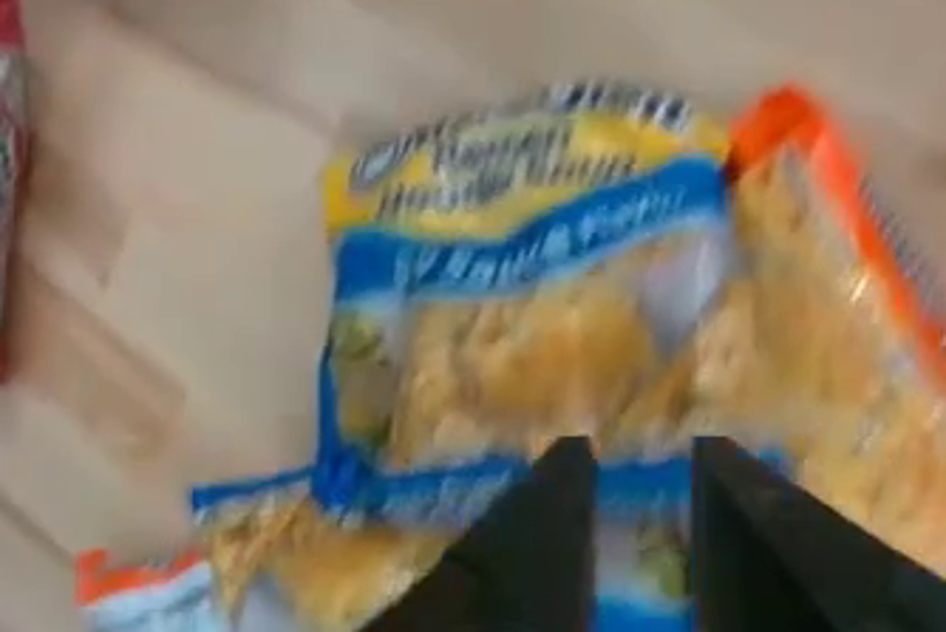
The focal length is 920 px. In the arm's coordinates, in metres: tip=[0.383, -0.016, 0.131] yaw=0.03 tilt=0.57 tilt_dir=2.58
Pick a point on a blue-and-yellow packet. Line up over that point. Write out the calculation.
Blue-and-yellow packet: at (508, 307)
Where the gripper would land: (838, 407)
Gap right in the picture ≈ -0.066 m
Gap up in the picture ≈ 0.020 m
Picture right, in the arm's axes = (cos(yaw), sin(yaw)) = (cos(0.03), sin(0.03)) = (1.000, 0.030)
Picture up, in the arm's axes = (-sin(yaw), cos(yaw)) = (-0.030, 1.000)
Move = gap right * picture right + gap up * picture up = -0.066 * (1.000, 0.030) + 0.020 * (-0.030, 1.000) = (-0.067, 0.018) m
New position = tip + move = (0.383, -0.016) + (-0.067, 0.018) = (0.316, 0.002) m
Length of the move = sqrt((-0.067)^2 + 0.018^2) = 0.069 m
Lined up before the move (within 0.02 m)? 0.069 >= 0.02, so no
